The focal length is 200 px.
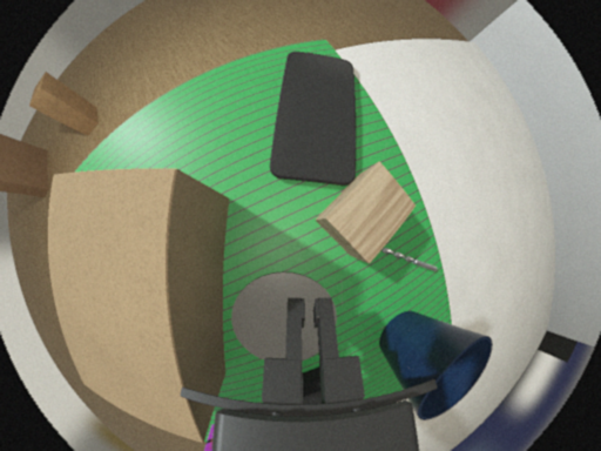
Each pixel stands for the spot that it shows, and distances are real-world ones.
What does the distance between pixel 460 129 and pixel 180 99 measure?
1.153 feet

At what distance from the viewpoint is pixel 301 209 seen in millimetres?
165

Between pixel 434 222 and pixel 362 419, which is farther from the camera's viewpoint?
pixel 434 222

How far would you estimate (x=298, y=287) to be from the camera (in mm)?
160

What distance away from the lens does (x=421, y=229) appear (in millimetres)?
178

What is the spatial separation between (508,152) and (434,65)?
218mm

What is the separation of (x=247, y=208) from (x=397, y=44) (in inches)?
12.56

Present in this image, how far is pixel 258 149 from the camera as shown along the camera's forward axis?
16.1cm

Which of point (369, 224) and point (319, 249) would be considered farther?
point (319, 249)

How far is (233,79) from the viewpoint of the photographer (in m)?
0.158

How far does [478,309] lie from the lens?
7.58 inches

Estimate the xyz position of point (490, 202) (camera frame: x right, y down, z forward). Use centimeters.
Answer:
(27.7, -3.4, 19.4)

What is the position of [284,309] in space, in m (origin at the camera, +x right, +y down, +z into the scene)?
(-0.014, 0.072, 0.159)

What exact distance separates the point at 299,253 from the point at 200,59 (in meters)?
1.792

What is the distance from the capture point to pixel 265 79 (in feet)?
0.530

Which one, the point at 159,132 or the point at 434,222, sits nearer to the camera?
the point at 159,132

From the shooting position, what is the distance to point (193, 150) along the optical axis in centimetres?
15.5
